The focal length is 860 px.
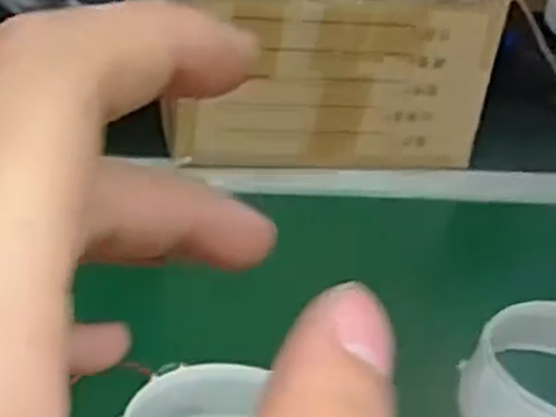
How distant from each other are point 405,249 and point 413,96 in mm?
155

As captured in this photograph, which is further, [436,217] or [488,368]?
[436,217]

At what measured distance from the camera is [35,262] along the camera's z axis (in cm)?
9.4

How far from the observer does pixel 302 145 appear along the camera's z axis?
2.494 feet

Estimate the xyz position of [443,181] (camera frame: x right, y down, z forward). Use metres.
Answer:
(0.156, -0.026, 0.807)

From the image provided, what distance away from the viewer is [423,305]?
2.738 feet

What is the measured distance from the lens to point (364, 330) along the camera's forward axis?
12.5 cm

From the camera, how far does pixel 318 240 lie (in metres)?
0.82

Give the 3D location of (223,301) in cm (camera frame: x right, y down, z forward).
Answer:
(-5.1, 8.6, 79.1)

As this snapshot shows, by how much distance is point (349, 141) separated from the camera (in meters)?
0.77

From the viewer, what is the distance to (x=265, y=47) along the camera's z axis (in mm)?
716

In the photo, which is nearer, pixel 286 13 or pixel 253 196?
pixel 286 13

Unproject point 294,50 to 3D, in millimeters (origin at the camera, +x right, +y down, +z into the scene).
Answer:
(14, -133, 728)

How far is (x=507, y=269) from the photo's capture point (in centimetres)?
81.8

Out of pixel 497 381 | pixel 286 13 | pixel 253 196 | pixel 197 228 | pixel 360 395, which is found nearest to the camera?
pixel 360 395

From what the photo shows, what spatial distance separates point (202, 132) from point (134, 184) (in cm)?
60.2

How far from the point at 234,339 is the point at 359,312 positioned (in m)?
0.68

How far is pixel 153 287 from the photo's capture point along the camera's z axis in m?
0.76

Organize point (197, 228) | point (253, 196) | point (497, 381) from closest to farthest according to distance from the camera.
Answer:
point (197, 228) < point (497, 381) < point (253, 196)

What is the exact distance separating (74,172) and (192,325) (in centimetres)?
68.8

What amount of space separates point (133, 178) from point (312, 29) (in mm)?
592

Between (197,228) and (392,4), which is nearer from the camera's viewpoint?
(197,228)

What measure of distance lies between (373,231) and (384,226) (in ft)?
0.04
